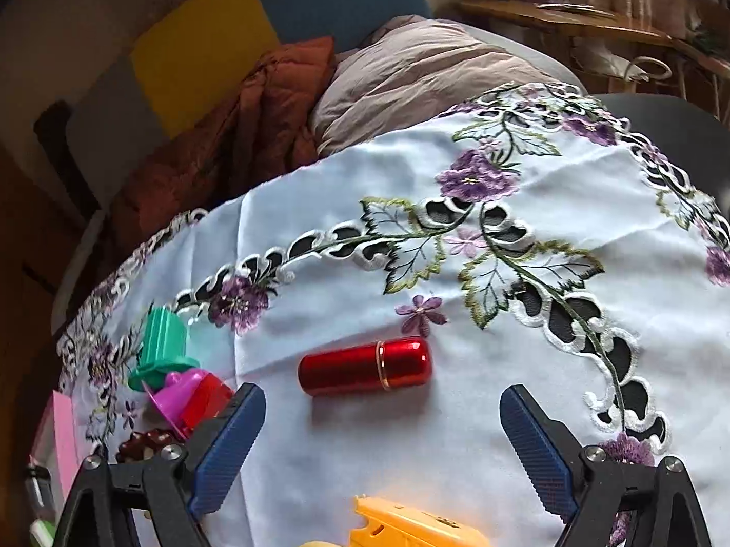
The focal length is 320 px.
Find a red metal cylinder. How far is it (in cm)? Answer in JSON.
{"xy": [366, 367], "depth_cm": 15.3}
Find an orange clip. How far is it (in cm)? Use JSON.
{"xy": [420, 539], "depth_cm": 10.2}
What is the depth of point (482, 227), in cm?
20.2
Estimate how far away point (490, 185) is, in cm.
21.9
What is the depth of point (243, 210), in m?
0.286
